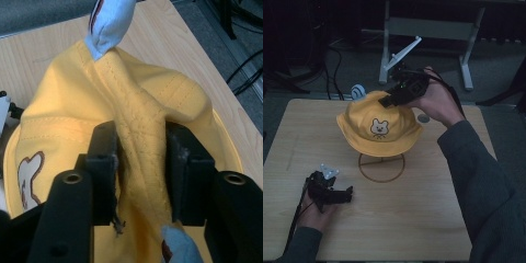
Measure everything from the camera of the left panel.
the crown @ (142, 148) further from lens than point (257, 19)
No
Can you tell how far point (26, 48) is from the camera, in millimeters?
462
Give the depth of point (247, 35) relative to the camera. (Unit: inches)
54.1
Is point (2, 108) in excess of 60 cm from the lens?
No
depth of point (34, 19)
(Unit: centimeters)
125.4
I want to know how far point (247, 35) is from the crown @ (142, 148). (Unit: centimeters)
153.5
